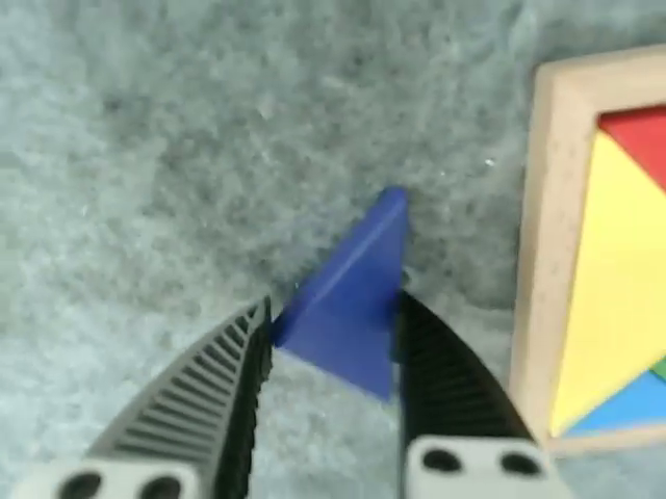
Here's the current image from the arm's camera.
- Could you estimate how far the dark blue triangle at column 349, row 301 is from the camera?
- about 12.0 cm
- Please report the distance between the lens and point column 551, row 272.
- about 12.5 cm
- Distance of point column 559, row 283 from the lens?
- about 12.7 cm
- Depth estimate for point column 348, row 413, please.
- about 15.5 cm
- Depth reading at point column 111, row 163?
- about 11.6 cm
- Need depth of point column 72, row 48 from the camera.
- about 10.2 cm
